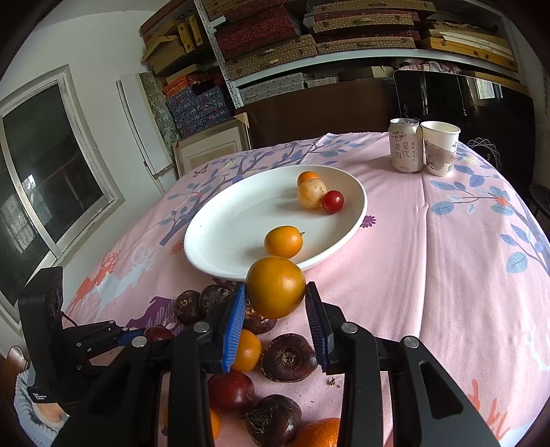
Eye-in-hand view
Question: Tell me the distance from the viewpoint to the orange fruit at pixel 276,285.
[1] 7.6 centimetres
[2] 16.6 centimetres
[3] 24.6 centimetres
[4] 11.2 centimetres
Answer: [4] 11.2 centimetres

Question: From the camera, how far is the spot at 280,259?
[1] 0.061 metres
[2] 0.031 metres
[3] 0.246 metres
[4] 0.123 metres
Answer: [4] 0.123 metres

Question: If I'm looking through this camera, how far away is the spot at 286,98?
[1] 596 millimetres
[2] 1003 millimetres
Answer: [2] 1003 millimetres

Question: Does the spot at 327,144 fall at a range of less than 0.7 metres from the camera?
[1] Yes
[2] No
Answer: [1] Yes

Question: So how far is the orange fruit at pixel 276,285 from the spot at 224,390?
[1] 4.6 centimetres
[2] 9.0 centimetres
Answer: [2] 9.0 centimetres

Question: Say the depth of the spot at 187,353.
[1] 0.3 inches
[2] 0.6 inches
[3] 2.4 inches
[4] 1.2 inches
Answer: [3] 2.4 inches

